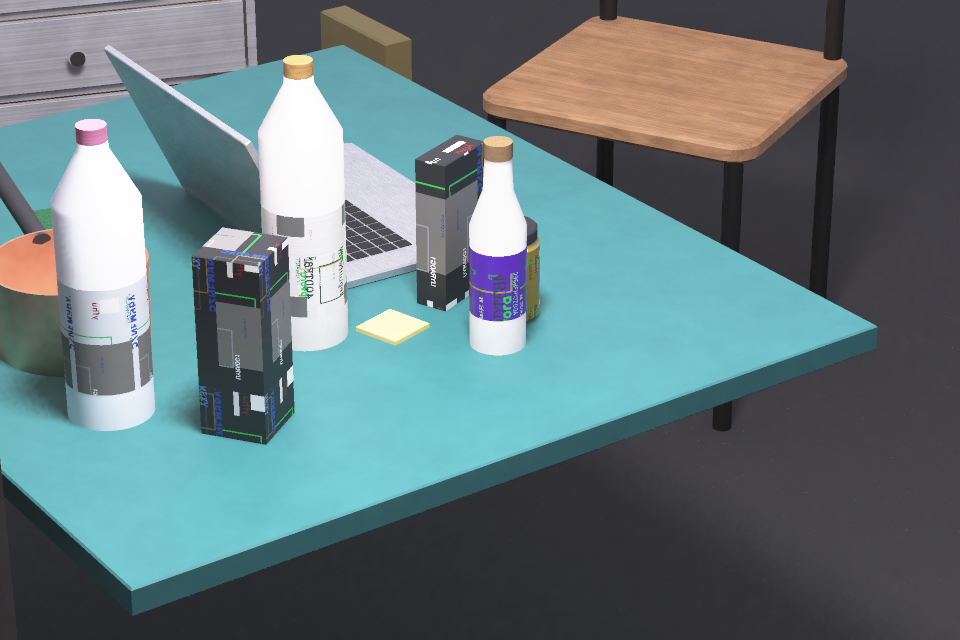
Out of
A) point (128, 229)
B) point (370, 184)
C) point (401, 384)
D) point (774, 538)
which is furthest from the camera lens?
point (774, 538)

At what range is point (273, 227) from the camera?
8.807ft

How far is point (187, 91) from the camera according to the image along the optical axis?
340.9 centimetres

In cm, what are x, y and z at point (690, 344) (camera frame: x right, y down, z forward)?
(22.4, 2.6, 274.9)

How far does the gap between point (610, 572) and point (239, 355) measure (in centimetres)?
110.4

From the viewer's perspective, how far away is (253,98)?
133.32 inches

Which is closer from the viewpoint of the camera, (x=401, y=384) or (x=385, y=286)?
(x=401, y=384)

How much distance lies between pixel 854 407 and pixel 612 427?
54.33 inches

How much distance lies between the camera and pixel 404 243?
2.95 metres

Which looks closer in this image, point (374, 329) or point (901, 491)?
point (374, 329)

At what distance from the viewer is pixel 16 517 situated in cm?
362.9

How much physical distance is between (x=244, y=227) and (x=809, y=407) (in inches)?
48.73

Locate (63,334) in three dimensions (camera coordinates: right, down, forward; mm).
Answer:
(-412, 14, 2559)

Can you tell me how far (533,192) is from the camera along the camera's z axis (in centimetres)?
311.0

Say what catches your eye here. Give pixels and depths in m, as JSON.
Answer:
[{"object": "box", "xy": [243, 335], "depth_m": 2.507}]

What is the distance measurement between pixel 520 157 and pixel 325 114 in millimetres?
596

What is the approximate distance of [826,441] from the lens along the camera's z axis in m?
3.82

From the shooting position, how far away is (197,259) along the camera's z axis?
2.49 metres
